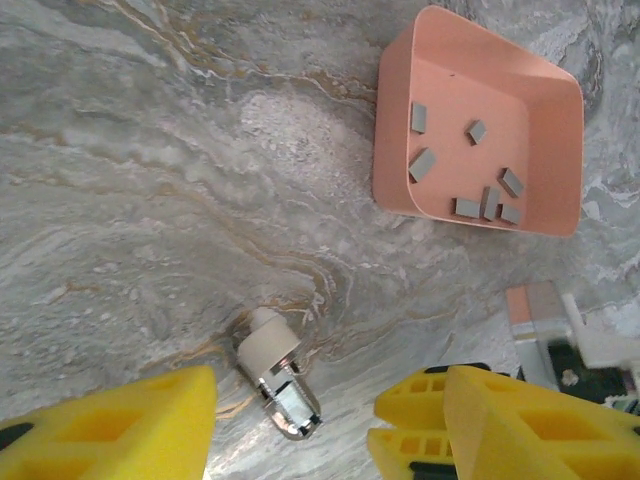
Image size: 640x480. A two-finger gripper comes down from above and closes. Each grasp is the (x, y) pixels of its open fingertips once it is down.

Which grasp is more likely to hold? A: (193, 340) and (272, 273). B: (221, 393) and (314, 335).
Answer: B

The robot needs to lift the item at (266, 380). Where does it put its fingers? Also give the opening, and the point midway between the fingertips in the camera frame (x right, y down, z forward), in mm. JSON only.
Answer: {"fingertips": [[239, 407], [316, 363]], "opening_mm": 51, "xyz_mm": [-26, 82, 224]}

